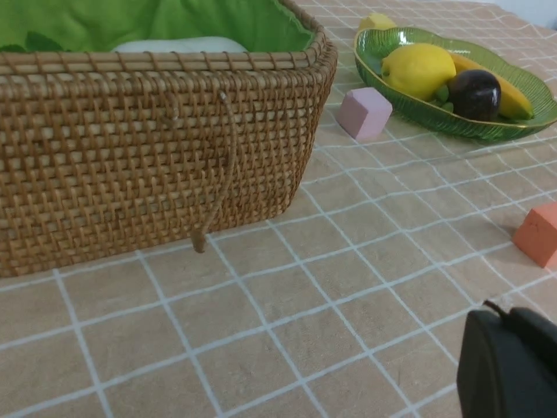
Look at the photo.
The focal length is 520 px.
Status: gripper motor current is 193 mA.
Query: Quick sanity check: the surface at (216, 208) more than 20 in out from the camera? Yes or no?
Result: No
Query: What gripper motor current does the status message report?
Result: 193 mA
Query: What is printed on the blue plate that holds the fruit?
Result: The plate is green, not blue.
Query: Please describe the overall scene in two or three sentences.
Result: A large woven basket with a green interior stands on a tan tiled surface marked by pale grout lines. Beyond it is a green dish holding yellow and dark purple produce, and two small blocks rest on the tiles. Part of a dark gripper is visible at the lower right edge.
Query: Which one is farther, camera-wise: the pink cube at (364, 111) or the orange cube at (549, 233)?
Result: It would be the pink cube.
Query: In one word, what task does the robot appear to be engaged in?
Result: Sorting
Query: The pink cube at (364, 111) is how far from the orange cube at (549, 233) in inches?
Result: It's about 7.6 in.
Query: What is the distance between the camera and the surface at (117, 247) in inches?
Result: About 12.6 in.
